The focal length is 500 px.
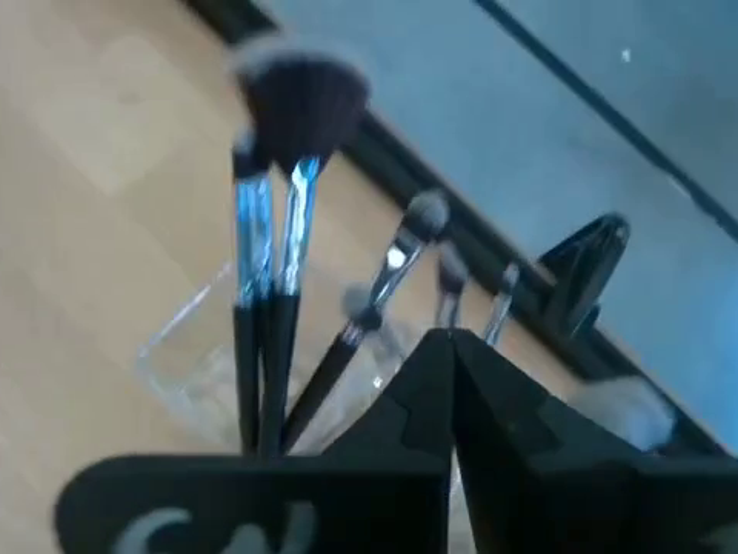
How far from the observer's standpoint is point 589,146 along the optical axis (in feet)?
5.111

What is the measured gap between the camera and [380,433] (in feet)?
0.204

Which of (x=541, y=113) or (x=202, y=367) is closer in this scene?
(x=202, y=367)

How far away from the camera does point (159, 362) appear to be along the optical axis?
0.687 ft

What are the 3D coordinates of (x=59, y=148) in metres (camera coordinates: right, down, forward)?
(-0.138, -0.057, 0.227)

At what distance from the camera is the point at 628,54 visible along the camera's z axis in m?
1.744

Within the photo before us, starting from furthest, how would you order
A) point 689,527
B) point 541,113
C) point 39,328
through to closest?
point 541,113 > point 39,328 > point 689,527

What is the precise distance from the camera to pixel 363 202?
25.5cm

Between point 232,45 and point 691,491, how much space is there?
0.933 feet

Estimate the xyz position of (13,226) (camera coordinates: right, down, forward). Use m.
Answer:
(-0.148, -0.021, 0.213)

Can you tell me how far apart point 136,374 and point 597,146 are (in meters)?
1.658

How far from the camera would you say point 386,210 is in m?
0.257

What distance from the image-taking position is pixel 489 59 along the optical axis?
60.91 inches

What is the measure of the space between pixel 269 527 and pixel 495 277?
226mm

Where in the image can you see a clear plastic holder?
(211,377)

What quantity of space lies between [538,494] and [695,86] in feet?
7.348

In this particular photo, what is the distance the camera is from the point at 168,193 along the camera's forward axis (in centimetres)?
23.3

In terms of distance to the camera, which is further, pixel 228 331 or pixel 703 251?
pixel 703 251
